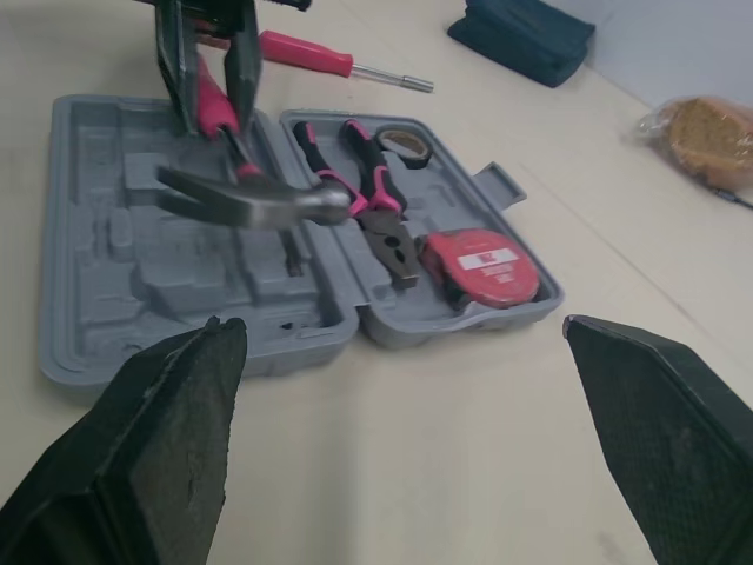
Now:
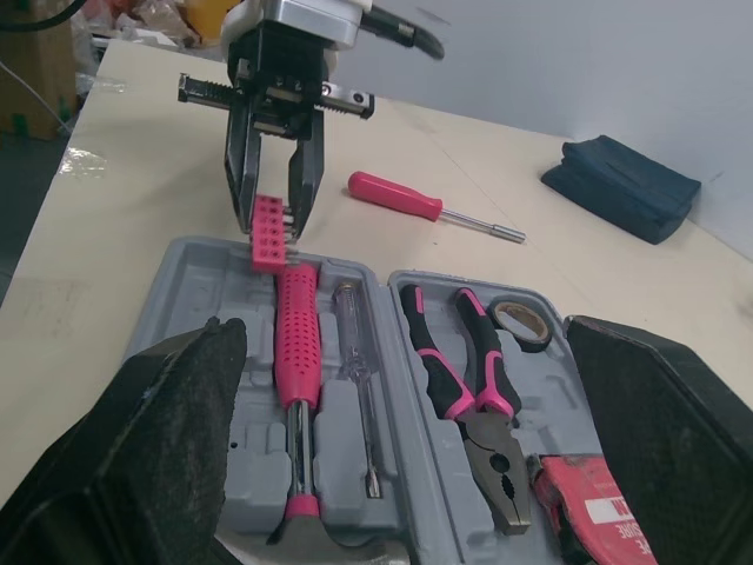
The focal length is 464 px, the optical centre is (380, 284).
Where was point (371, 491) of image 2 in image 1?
[292, 272]
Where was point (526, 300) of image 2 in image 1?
[407, 127]
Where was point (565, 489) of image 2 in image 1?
[443, 252]
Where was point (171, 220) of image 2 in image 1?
[46, 88]
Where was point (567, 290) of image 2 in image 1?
[447, 122]
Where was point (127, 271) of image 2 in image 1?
[17, 139]
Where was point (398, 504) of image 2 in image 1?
[315, 277]
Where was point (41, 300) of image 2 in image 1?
out of view
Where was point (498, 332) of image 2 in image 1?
[384, 153]
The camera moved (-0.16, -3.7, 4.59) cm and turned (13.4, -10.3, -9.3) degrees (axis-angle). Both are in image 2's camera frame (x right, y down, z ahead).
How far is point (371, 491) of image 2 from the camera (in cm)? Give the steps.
Match in image 1: (292, 272)
Lens distortion: small
Corrected for the turn = (292, 272) rotated by (-13.4, 10.3, 9.3) degrees = (370, 374)
Disparity in y = 374 - 491 = -117 px
Pixels from centre = 374 - 284 = 90 px
Depth = (focal length × move down - pixels from centre × move ahead) / disparity = (464 × (-3.7) - 90 × 4.59) / (-117) = (-1716.8 - 413.1) / (-117) = -2129.9 / (-117) = 18.2 cm
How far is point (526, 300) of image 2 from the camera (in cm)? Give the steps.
Match in image 1: (407, 127)
Lens distortion: small
Corrected for the turn = (407, 127) rotated by (-13.4, 10.3, 9.3) degrees = (505, 251)
Disparity in y = 251 - 300 = -49 px
Pixels from centre = 251 - 284 = -33 px
Depth = (focal length × move down - pixels from centre × move ahead) / disparity = (464 × (-3.7) - (-33) × 4.59) / (-49) = (-1716.8 - (-151.47)) / (-49) = -1565.33 / (-49) = 31.9 cm
